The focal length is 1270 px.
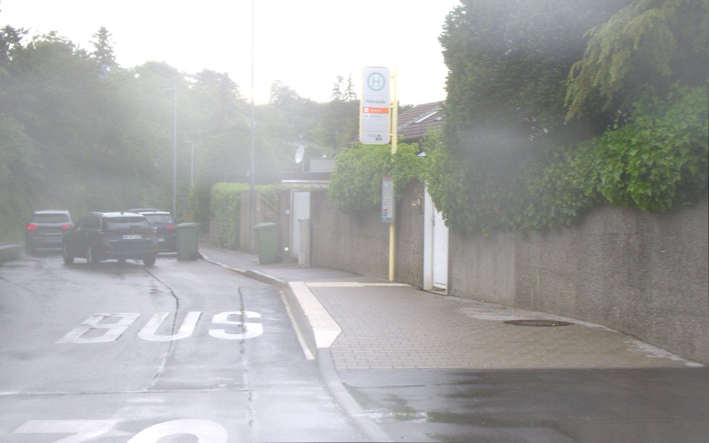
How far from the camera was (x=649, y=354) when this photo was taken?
39.0ft

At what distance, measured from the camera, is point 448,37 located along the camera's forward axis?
15384mm

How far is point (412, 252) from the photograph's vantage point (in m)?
21.5

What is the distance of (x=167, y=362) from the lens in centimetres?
1199

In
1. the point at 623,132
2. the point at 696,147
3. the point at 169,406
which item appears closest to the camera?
the point at 169,406

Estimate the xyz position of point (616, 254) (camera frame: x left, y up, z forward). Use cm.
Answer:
(-281, -40, 1348)

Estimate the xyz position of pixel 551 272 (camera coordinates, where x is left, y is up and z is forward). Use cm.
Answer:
(-240, -67, 1528)

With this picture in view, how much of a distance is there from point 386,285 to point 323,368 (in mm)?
9284

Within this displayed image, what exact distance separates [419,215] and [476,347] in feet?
29.6

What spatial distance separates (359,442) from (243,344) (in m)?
5.47

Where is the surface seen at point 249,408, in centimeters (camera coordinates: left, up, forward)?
(76, -140, 930)

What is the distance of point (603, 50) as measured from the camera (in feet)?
41.4

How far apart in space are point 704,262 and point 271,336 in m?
4.92

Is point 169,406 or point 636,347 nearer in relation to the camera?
point 169,406

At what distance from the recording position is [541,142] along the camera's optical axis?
15.8 metres

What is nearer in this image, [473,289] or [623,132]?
[623,132]

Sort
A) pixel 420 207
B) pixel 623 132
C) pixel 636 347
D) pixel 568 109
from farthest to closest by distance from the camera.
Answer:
pixel 420 207 > pixel 623 132 > pixel 568 109 > pixel 636 347

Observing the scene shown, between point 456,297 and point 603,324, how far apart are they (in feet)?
14.9

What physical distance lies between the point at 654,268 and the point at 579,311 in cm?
200

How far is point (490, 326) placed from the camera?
13422mm

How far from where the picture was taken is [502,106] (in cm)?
1432

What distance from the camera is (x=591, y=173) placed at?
43.8ft

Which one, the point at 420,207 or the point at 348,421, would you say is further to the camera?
the point at 420,207
